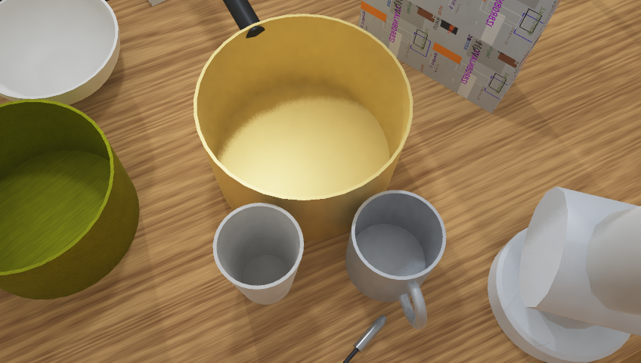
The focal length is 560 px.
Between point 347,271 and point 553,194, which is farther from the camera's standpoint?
point 347,271

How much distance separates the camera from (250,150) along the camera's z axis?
2.014 ft

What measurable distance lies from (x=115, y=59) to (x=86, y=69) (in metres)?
0.069

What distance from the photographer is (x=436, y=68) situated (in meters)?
0.645

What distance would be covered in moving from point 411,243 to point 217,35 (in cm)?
34.3

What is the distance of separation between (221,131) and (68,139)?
159mm

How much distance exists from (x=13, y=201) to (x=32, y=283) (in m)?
0.131

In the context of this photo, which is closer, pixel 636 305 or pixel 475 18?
pixel 636 305

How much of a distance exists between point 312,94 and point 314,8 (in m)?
0.130

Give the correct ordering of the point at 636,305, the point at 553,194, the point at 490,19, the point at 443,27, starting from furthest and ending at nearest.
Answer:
the point at 443,27 → the point at 490,19 → the point at 553,194 → the point at 636,305

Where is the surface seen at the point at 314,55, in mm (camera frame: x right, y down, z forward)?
(-7, -136, 606)

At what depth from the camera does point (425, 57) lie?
0.641 m

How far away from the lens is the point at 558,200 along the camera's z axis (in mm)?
448

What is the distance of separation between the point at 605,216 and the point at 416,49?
30.1 centimetres

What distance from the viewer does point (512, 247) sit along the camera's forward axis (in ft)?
1.779

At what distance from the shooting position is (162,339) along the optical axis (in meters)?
0.531

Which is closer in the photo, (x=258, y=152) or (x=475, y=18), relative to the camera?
(x=475, y=18)

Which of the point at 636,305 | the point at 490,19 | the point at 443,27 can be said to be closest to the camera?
the point at 636,305

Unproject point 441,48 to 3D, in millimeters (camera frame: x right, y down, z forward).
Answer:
(132, -145, 615)

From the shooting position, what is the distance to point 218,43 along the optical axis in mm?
679

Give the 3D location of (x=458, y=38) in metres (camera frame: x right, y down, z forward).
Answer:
(0.144, -0.149, 0.587)

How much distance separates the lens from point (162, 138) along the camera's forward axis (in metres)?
0.622

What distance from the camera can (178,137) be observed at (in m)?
0.623
